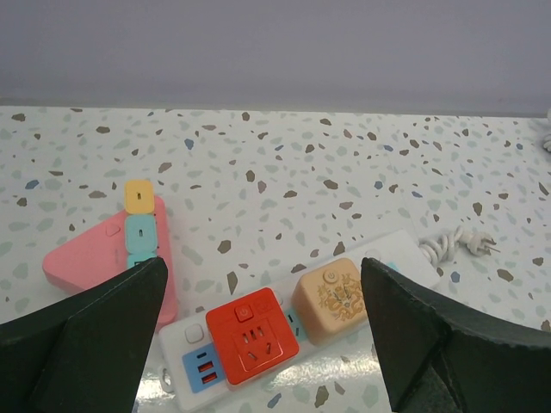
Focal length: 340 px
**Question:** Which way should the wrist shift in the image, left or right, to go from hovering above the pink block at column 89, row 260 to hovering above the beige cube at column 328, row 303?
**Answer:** right

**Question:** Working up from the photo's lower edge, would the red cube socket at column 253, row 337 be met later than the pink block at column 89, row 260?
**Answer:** no

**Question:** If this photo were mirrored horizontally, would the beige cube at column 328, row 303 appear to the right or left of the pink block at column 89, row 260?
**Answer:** left

